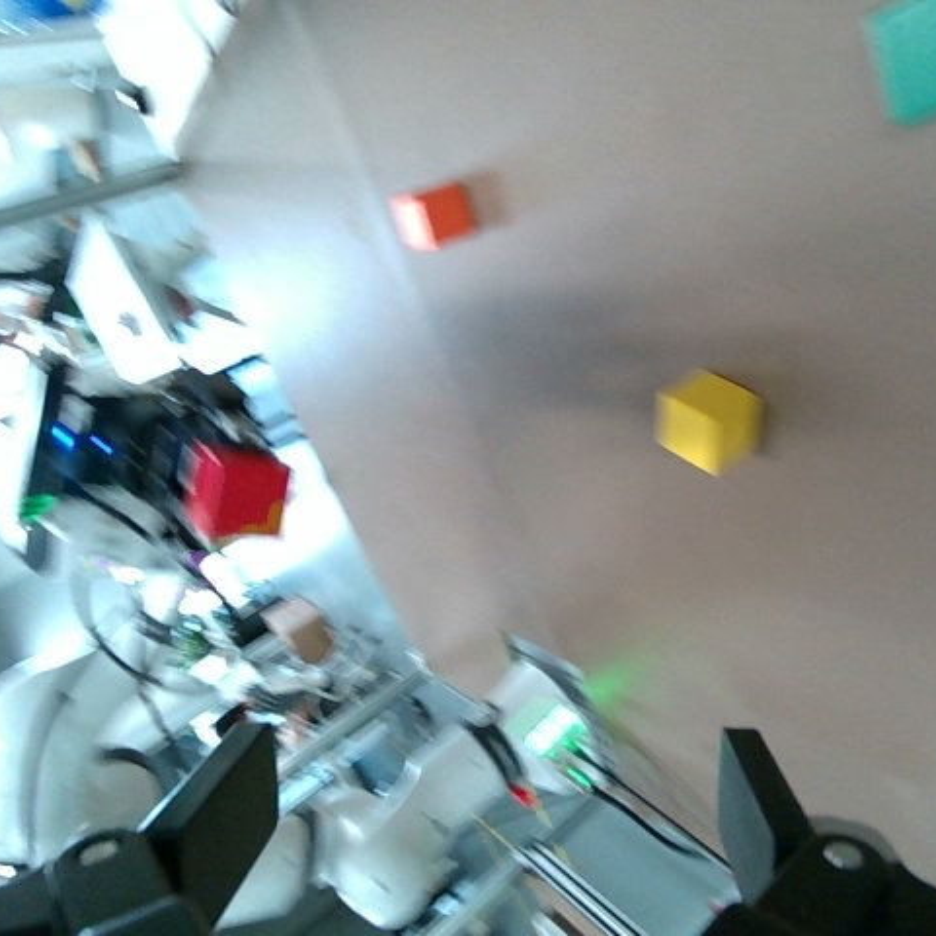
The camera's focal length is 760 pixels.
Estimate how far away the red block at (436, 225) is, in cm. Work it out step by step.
Actual size ≈ 5.1 cm
Opposite edges: (428, 192), (442, 246)
Size in the image = √((442 - 428)² + (246 - 192)²) = 56 px
Depth = focal length × actual size / size in the image = 760 × 5.1 / 56 = 69.2 cm
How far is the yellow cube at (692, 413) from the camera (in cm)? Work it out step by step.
Actual size ≈ 8.3 cm
Opposite edges: (657, 396), (755, 444)
Size in the image = √((755 - 657)² + (444 - 396)²) = 109 px
Depth = focal length × actual size / size in the image = 760 × 8.3 / 109 = 57.9 cm
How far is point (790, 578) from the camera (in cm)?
61.6
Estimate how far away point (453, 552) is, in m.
1.203
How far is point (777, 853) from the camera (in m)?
0.113
